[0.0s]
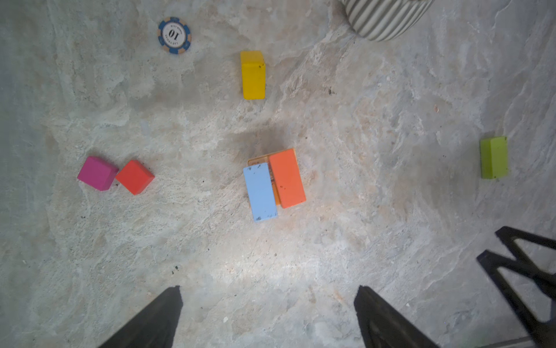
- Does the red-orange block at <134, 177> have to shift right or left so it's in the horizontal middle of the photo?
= right
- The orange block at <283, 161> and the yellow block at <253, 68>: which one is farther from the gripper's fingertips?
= yellow block
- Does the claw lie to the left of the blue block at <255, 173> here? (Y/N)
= N.
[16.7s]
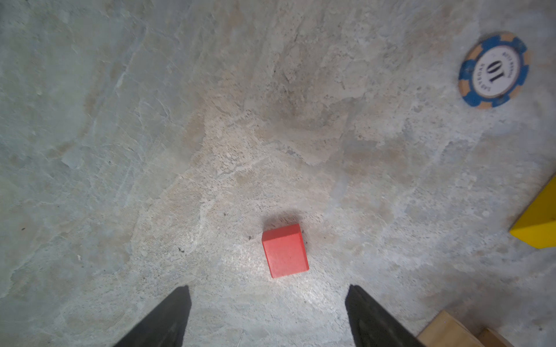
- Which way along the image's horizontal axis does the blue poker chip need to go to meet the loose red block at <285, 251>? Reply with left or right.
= left
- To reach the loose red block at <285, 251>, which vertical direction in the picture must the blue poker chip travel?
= down
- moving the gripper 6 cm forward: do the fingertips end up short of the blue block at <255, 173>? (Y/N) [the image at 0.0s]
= Y.
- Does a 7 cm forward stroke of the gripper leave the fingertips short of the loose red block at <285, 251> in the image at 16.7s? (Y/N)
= N.
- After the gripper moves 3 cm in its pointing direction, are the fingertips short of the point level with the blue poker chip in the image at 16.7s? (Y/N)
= Y.
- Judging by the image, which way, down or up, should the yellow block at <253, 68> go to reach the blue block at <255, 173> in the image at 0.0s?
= down
